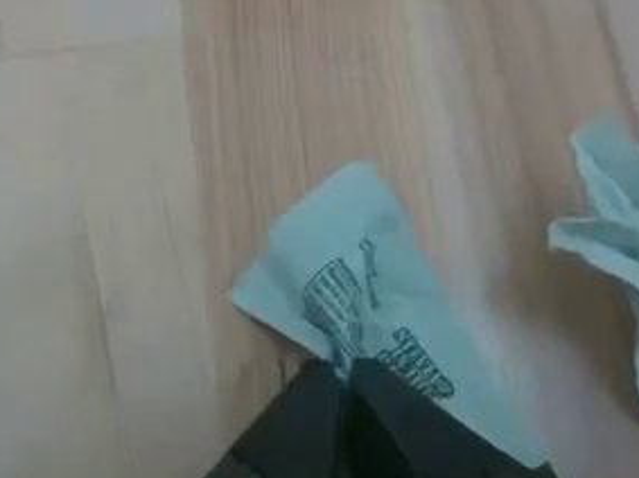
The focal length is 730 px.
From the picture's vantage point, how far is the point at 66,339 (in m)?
0.109

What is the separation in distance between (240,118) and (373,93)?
0.075ft

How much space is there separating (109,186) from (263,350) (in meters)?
0.037

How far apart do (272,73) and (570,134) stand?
2.00 inches

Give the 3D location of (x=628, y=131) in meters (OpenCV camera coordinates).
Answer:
(0.051, -0.018, 0.126)

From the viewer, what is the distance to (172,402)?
0.350 ft

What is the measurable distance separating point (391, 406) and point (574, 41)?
0.078 meters

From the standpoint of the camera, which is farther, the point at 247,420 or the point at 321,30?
the point at 321,30

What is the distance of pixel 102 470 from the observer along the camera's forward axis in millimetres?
103

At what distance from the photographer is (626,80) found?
129 mm

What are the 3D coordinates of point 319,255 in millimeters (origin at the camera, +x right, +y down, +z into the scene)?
(0, 3, 113)

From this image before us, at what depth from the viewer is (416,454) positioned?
0.074m

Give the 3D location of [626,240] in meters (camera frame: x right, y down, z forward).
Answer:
(0.046, 0.000, 0.115)

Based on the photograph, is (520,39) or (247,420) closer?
(247,420)

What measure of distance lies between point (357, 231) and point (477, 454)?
48mm

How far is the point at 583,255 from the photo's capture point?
0.114 meters

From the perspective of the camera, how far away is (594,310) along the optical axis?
0.116m

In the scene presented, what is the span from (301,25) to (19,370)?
74 millimetres

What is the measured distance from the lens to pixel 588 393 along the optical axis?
11.2 centimetres

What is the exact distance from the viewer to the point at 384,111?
124 millimetres
